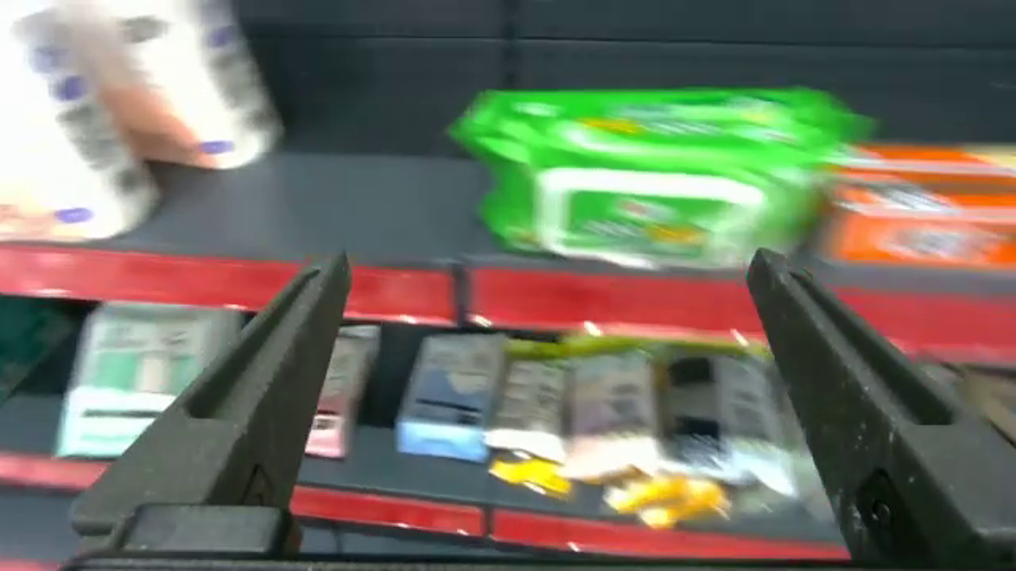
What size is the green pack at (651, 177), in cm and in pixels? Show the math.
Actual span: about 17.8 cm
Endpoints: (496, 177), (826, 177)
Span in the image = 826 - 496 = 330 px
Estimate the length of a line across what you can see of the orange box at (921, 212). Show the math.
Actual span: about 6.0 cm
Endpoints: (920, 263), (923, 171)
Span in the image = sqrt((923 - 920)^2 + (263 - 171)^2) = 92 px
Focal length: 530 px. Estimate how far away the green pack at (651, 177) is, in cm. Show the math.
Distance from the camera = focal length * actual span / span in the image = 530 * 17.8 / 330 = 28.6 cm
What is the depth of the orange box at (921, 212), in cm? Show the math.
Distance from the camera = focal length * actual span / span in the image = 530 * 6.0 / 92 = 34.6 cm
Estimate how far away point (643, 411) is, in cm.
63.6
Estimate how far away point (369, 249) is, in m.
0.37
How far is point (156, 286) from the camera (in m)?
0.40
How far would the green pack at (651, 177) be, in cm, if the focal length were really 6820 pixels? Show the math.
Distance from the camera = focal length * actual span / span in the image = 6820 * 17.8 / 330 = 367.9 cm
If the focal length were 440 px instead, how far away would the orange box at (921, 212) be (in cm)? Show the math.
Distance from the camera = focal length * actual span / span in the image = 440 * 6.0 / 92 = 28.7 cm
